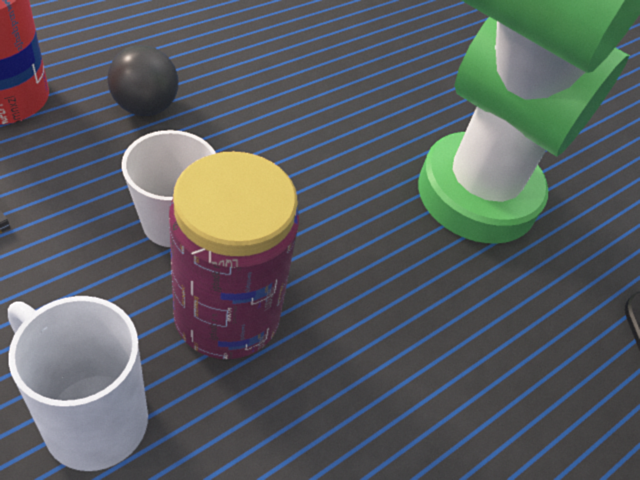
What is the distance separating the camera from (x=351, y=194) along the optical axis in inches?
25.33

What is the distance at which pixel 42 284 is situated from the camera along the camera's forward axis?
535mm

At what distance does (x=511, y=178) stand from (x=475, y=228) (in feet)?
0.182

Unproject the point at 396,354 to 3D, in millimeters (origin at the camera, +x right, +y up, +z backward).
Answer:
(62, -93, -545)

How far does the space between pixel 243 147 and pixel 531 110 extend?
279 millimetres

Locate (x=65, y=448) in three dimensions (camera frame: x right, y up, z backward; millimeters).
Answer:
(-161, -132, -423)

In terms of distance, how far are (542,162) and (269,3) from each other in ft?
1.231

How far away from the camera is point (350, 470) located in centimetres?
48.2

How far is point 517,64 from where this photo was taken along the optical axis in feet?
1.544

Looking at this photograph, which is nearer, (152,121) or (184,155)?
(184,155)

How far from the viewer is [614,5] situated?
351 millimetres

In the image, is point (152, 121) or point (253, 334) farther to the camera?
point (152, 121)

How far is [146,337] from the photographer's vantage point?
20.52 inches

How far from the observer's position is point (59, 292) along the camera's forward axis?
21.00 inches

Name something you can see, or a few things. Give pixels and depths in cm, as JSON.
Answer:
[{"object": "jar", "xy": [231, 252], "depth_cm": 40.9}, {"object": "mug", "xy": [76, 368], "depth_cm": 47.3}]

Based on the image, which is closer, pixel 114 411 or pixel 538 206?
pixel 114 411

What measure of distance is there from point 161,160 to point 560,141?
12.78 inches

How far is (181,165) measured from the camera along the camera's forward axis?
0.575m
